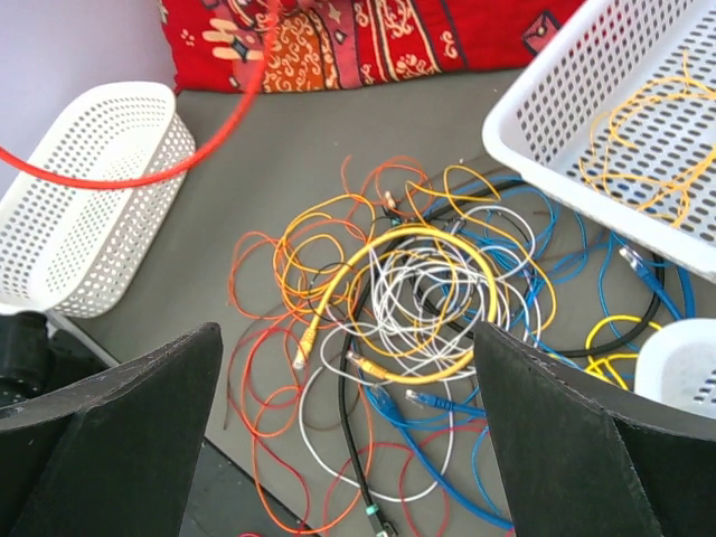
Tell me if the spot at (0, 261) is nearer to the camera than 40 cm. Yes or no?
No.
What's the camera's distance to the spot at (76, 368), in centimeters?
50.4 cm.
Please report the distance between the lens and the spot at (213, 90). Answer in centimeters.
70.8 cm.
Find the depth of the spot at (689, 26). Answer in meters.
0.441 m.
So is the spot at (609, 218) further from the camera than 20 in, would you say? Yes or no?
No.
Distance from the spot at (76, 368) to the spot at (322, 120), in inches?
17.2 in.
